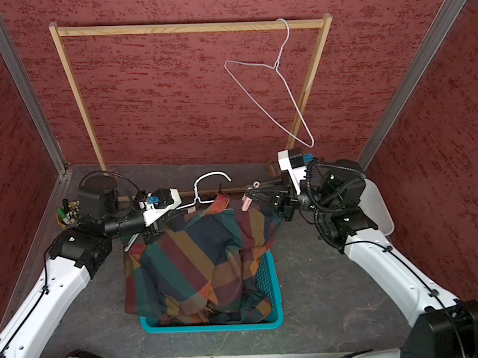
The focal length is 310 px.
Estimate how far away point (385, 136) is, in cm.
111.3
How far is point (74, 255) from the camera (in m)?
0.509
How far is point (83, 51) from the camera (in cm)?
90.8
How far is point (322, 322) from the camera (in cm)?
86.4
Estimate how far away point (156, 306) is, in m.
0.703
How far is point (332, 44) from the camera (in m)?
0.892
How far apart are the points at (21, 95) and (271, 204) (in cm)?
85.3
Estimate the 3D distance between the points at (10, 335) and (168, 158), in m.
0.901
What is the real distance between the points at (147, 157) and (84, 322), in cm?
64.3
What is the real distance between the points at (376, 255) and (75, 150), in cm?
107.9
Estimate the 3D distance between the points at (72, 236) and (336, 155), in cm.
105.1
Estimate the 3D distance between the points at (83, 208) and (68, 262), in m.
0.095
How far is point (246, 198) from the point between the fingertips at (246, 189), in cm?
2.1
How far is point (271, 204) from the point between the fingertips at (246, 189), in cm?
6.3
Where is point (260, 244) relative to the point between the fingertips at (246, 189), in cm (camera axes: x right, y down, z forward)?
4.2, 12.7, 4.6
